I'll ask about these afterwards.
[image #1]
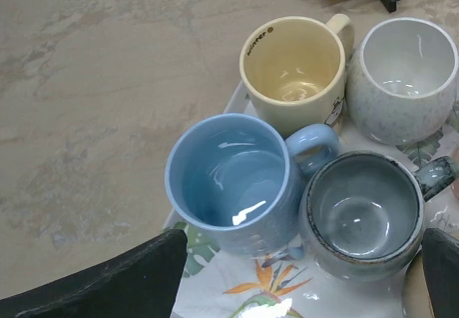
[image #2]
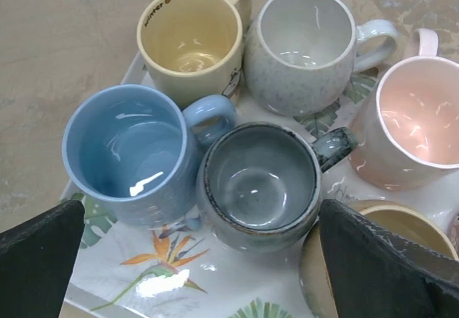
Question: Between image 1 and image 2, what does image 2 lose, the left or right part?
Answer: left

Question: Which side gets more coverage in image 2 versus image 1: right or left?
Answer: right

